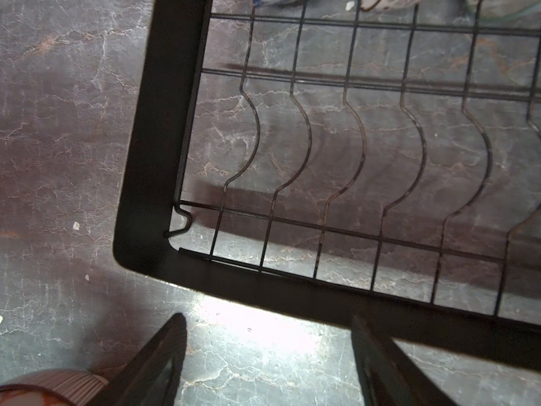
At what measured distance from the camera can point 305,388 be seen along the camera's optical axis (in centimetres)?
17.6

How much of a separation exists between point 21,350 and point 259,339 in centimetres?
22.3

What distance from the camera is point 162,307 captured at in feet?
0.63

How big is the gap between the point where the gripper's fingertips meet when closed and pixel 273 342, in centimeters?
9.9

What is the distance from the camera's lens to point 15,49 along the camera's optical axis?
0.691 feet

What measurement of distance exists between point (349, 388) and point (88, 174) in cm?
27.0

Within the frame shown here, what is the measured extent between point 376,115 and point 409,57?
0.145 ft

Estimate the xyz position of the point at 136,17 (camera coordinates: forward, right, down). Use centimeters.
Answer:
(19.4, -11.8, -15.3)

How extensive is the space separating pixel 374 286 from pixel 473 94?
14.3 centimetres

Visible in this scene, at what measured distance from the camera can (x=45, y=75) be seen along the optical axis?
20.6 cm

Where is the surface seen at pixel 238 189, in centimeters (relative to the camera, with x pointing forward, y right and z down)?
(18.2, -2.6, -1.1)

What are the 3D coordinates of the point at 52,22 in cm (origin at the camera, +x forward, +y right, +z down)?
(20.6, -20.5, -15.8)

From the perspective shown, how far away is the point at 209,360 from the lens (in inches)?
7.31

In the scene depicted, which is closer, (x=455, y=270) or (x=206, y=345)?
(x=455, y=270)

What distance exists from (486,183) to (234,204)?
0.585 ft

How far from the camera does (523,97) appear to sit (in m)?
0.15

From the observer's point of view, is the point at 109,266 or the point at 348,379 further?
the point at 109,266

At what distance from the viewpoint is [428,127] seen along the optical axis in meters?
0.16

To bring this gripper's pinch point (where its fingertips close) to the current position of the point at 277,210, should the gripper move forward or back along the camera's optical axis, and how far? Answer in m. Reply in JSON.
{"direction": "forward", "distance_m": 0.082}

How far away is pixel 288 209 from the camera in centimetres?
17.6

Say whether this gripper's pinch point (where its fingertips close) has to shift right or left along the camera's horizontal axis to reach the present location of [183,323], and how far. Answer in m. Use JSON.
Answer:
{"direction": "left", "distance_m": 0.032}

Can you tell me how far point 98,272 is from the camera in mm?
199

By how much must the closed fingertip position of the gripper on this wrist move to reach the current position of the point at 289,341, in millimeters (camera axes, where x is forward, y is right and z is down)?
(82, 17, 51)

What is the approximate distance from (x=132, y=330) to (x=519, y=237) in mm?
297
